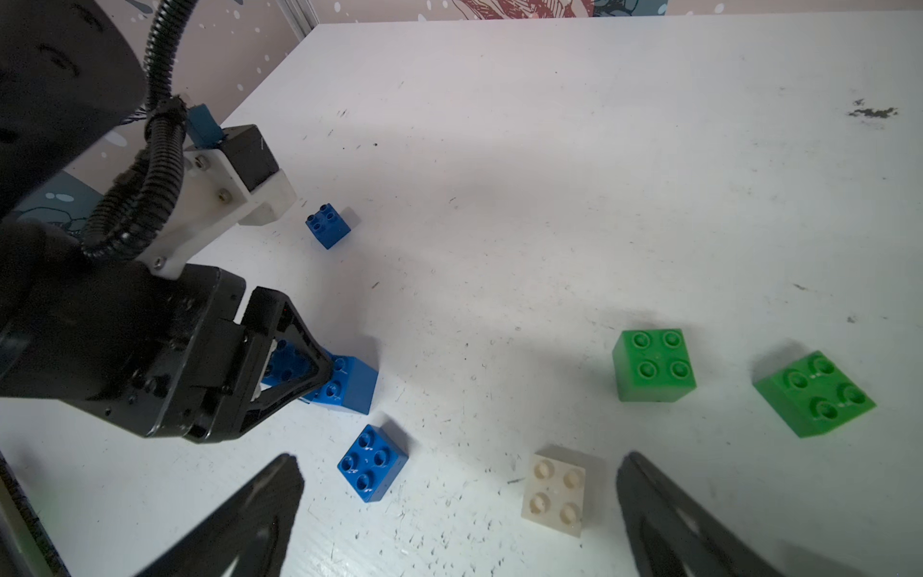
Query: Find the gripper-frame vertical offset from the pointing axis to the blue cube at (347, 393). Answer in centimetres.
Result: 7.3 cm down
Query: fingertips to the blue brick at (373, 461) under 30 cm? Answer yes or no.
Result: yes
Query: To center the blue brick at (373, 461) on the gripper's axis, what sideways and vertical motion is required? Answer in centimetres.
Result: 5.6 cm left, 10.0 cm down
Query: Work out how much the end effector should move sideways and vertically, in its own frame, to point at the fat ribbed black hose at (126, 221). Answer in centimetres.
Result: 11.8 cm left, 5.6 cm up
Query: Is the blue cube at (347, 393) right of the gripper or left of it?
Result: left
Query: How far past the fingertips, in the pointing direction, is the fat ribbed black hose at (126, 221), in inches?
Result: 1.9 in
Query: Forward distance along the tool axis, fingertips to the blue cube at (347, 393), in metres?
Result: 0.104 m
